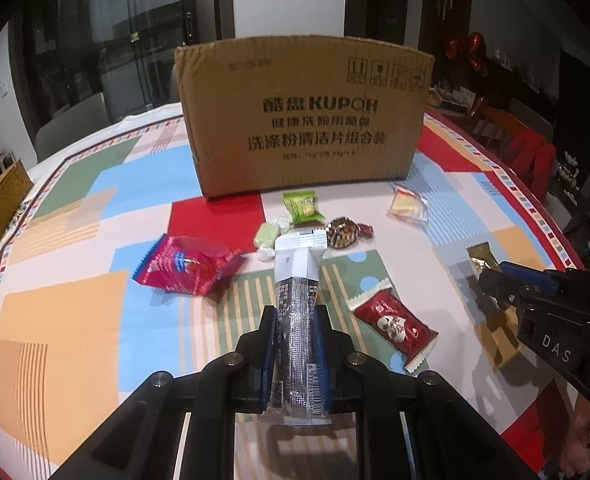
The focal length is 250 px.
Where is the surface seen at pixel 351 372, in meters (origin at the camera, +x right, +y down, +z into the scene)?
(0.018, 0.043, 0.070)

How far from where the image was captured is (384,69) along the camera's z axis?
0.164m

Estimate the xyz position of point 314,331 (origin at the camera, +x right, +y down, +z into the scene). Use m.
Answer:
(0.009, 0.040, 0.102)

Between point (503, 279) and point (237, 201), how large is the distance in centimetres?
23.9

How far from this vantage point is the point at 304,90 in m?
0.172

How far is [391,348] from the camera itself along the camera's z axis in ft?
0.469

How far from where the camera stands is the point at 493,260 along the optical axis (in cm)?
14.5

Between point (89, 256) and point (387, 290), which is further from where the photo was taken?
point (89, 256)

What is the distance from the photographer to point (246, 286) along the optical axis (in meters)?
0.176

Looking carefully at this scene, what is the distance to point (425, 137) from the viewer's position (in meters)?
0.372

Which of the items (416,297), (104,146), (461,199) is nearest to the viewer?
(416,297)

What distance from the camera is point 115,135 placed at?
1.423 feet

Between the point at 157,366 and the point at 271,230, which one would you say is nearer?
the point at 157,366

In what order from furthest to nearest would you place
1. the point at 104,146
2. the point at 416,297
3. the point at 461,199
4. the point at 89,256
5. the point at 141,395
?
the point at 104,146
the point at 461,199
the point at 89,256
the point at 416,297
the point at 141,395

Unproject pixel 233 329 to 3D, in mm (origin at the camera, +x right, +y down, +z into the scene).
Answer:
(-42, 60, 153)

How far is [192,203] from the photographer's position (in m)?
0.238

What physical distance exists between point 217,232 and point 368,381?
18.2 cm

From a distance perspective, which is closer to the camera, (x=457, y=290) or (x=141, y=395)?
(x=141, y=395)

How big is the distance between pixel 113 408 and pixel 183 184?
24.1 cm

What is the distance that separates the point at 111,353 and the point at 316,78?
26.8 centimetres

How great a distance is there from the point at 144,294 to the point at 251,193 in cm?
14.3

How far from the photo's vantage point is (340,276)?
0.181 m

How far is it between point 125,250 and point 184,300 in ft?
0.311
